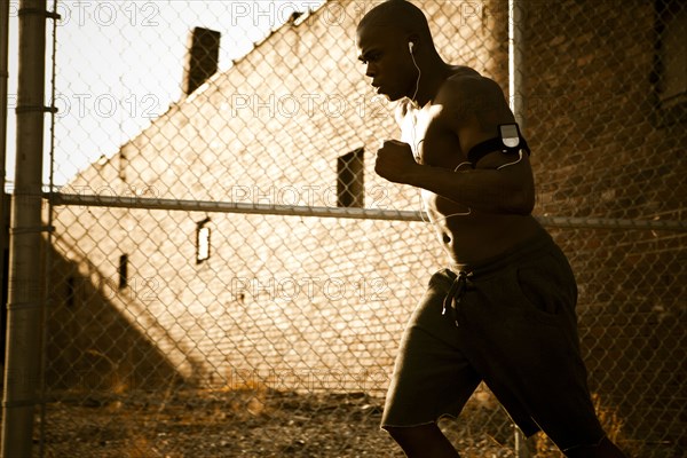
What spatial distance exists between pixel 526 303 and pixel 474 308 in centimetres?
16

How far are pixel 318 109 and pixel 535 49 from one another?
16.9 feet

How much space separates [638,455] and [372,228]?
533 cm

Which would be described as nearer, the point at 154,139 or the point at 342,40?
the point at 342,40

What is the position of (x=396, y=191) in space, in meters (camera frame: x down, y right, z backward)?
(-0.45, 0.64, -9.92)

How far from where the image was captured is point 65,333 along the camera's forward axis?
1969 centimetres

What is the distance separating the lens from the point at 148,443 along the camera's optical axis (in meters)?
5.71

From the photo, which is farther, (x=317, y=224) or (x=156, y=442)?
(x=317, y=224)

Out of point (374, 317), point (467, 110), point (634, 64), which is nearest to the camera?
point (467, 110)

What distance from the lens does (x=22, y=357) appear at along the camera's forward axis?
3.19 m

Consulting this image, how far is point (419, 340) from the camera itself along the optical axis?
2709 mm

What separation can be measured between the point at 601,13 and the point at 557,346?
5454 millimetres

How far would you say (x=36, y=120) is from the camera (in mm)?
3248

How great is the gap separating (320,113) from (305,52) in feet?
3.29

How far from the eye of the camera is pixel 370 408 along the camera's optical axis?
790 cm

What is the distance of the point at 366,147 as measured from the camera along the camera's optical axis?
36.1 ft

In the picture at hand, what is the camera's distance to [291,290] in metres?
12.6

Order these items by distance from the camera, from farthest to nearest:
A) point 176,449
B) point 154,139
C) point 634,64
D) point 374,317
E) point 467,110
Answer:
point 154,139, point 374,317, point 634,64, point 176,449, point 467,110

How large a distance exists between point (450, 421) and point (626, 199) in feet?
7.70

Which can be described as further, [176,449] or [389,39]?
[176,449]

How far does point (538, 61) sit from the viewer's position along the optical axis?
7.71m

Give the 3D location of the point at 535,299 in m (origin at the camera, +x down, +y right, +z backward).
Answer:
(0.22, 0.59, -2.54)

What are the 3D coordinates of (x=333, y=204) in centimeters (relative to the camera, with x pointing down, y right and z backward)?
(-34, -13, -1135)
